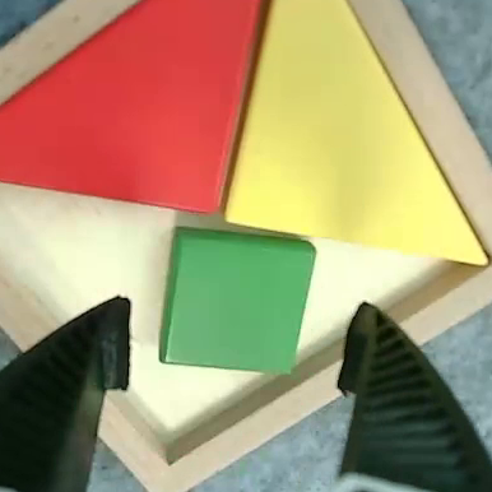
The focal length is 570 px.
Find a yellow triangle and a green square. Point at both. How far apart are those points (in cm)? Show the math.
Yellow triangle: pixel (330, 144), depth ~ 13.3 cm
Green square: pixel (237, 300), depth ~ 14.1 cm
Difference in the image plane ~ 4.3 cm
Depth difference = 14.1 - 13.3 = 0.8 cm
Total distance = sqrt(difference in the image plane**2 + depth difference**2) = sqrt(4.3**2 + 0.8**2) = 4.4 cm
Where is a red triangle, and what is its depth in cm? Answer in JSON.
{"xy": [134, 106], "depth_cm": 12.8}
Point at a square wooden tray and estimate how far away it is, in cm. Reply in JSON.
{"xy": [7, 297], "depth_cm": 14.1}
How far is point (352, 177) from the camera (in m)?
0.135
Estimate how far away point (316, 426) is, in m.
0.165
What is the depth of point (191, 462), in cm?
15.6
